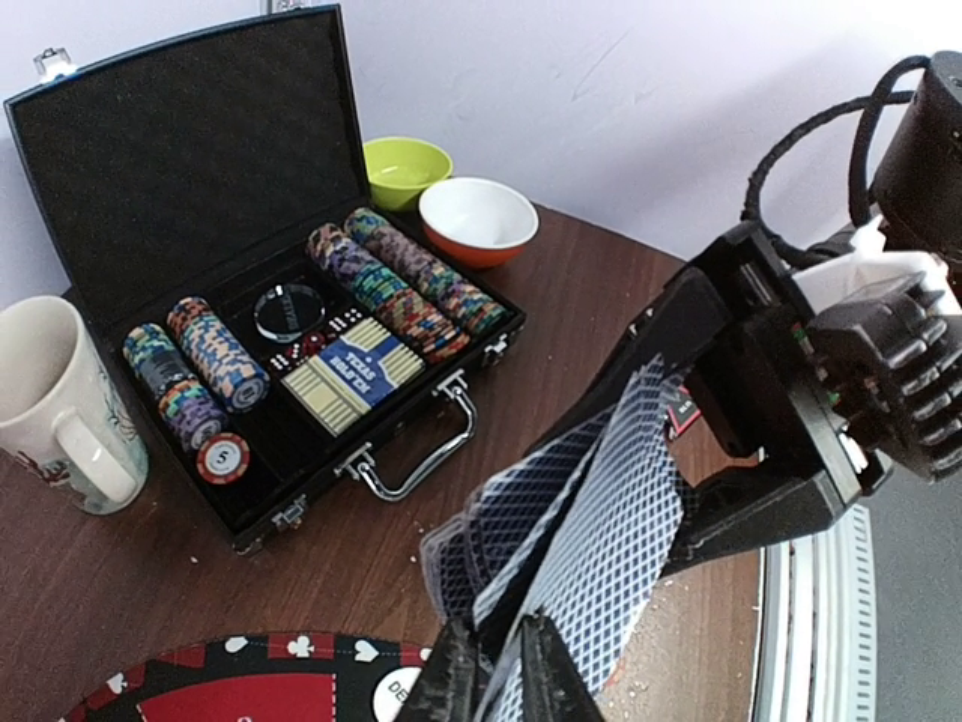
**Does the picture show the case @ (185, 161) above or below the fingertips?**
Above

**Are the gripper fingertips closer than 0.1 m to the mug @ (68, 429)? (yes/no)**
No

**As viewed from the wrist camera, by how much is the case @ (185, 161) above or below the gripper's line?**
Up 0.104 m

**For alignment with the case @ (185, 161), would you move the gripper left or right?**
Left

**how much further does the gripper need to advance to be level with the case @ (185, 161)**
0.302 m

